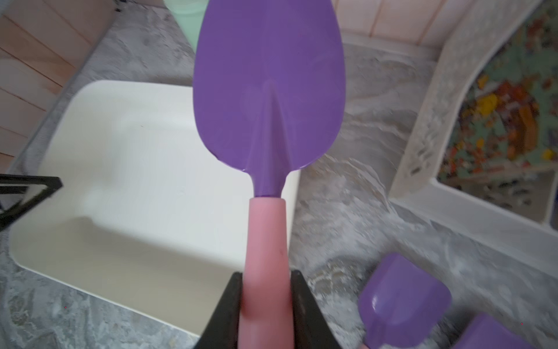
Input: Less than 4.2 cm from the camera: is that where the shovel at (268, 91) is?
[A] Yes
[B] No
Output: B
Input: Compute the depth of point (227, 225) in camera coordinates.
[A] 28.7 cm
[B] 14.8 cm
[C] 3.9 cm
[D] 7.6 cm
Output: A
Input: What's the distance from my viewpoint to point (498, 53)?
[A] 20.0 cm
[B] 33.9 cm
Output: A
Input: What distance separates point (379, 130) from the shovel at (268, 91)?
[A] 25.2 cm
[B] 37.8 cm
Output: A
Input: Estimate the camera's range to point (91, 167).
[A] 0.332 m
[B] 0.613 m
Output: A
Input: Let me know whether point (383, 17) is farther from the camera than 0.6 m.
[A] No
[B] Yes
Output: A
